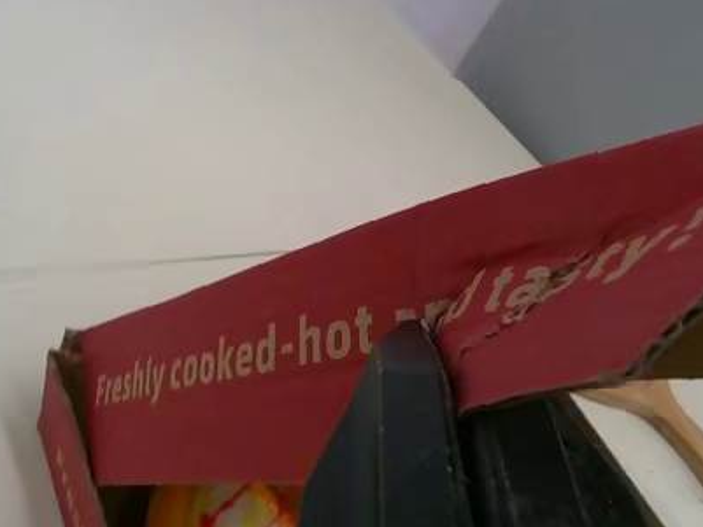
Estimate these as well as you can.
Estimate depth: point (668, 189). 7.7 cm
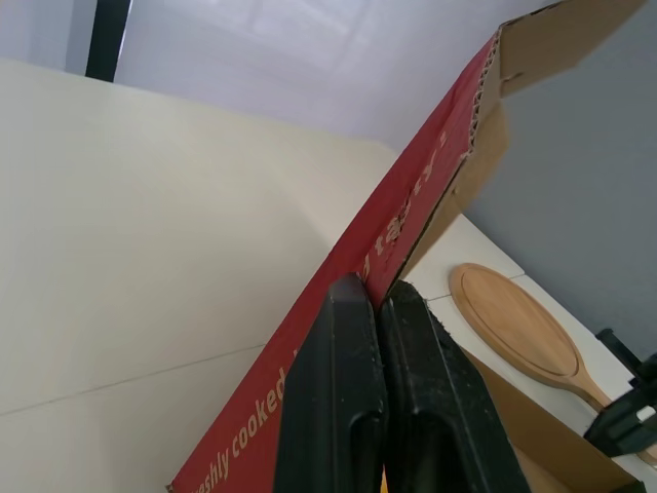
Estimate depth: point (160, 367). 23.9 cm
